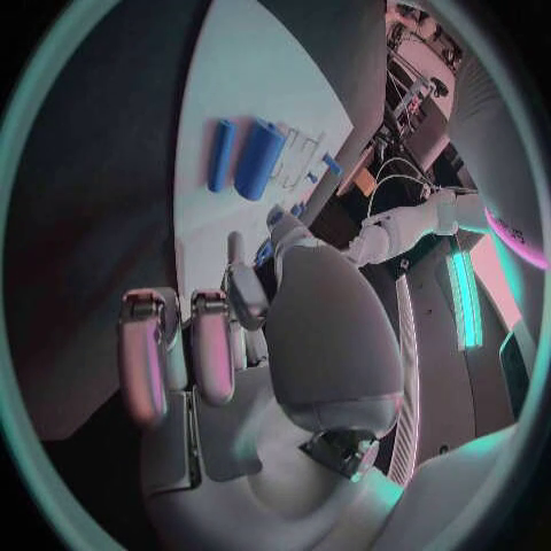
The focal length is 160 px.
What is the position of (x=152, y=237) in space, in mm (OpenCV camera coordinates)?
(-106, -27, 112)

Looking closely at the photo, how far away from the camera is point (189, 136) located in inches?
3.20

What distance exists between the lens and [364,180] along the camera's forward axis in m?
1.58

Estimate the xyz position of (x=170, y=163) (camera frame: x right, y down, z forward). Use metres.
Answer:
(-0.073, -0.064, 0.087)

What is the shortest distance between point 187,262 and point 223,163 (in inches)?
4.58

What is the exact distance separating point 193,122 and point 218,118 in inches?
0.80

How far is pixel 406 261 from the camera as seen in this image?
244.8 centimetres

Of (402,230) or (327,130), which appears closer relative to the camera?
(327,130)

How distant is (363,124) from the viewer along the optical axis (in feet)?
1.03

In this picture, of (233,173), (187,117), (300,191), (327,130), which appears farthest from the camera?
(300,191)

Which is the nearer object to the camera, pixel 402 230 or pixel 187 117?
pixel 187 117

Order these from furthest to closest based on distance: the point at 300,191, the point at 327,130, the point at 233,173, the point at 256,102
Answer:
the point at 300,191, the point at 327,130, the point at 233,173, the point at 256,102

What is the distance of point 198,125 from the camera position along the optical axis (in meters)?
0.08

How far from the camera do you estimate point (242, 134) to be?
115mm

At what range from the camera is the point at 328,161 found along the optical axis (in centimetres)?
25.5

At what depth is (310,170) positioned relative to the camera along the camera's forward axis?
267 mm

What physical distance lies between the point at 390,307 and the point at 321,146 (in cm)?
282.5

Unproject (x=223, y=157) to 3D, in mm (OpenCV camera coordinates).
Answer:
(-36, -70, 100)

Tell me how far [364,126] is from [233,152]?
18.07 inches

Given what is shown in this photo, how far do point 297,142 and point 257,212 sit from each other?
11.0cm

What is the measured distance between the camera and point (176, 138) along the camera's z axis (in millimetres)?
77

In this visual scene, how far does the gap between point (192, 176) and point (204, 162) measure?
14 mm

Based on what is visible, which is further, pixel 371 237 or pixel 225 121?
pixel 371 237
